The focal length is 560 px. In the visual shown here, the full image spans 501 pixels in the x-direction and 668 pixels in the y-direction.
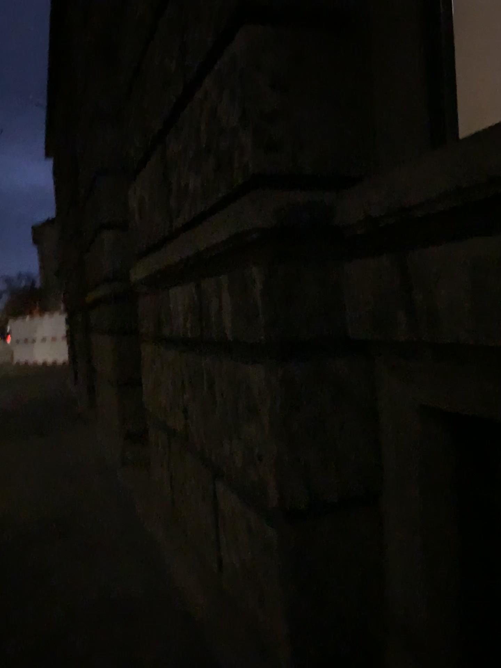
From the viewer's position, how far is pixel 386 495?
179 centimetres

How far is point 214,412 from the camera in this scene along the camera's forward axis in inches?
85.2

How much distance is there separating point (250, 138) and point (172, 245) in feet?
3.07

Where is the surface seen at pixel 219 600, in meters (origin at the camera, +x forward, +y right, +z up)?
(2.42, -0.13, -1.18)

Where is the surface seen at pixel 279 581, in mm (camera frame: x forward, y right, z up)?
(1762, 94, -806)

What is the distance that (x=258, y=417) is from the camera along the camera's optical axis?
1740mm

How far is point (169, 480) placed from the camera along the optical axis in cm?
309

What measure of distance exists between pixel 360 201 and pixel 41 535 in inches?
125

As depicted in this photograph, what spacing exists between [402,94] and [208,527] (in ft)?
6.09

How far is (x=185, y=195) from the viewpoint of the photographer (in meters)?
2.37

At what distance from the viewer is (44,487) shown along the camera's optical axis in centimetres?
473

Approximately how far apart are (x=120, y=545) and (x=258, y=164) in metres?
2.70

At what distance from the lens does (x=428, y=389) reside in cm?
154

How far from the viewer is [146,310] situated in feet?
11.6

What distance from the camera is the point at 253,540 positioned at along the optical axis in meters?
1.88

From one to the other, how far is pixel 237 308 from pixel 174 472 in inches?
53.8

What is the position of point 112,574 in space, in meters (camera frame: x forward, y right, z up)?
(3.07, -0.75, -1.36)
